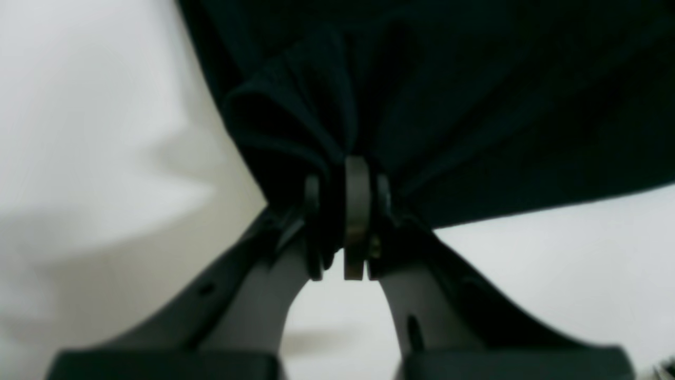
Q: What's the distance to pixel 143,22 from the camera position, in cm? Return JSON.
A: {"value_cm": 13.1}
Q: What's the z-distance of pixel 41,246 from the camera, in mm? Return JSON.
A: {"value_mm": 159}
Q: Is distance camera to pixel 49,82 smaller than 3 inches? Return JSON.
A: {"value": false}
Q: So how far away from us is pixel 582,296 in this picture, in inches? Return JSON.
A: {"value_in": 4.9}
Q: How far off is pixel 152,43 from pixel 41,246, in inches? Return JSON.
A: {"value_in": 5.2}
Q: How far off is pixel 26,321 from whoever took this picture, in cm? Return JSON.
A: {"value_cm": 17.0}
